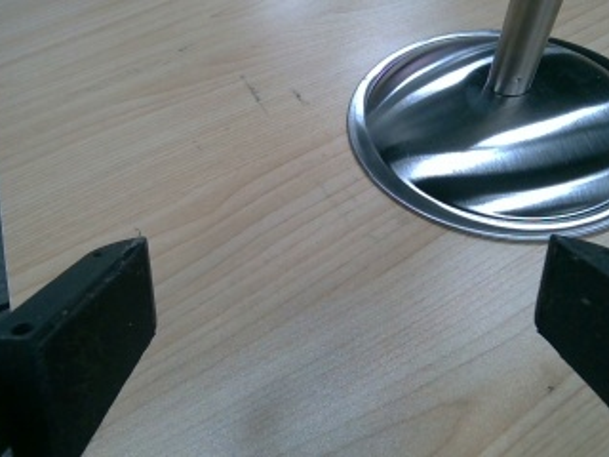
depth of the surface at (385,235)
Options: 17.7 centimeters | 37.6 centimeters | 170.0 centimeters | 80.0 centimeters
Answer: 17.7 centimeters
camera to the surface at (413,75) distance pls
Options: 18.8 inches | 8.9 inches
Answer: 8.9 inches
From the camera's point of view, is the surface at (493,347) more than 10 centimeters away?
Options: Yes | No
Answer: Yes
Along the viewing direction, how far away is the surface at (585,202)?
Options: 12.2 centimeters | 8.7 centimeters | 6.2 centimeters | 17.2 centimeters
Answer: 17.2 centimeters
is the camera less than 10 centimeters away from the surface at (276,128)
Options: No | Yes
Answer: No
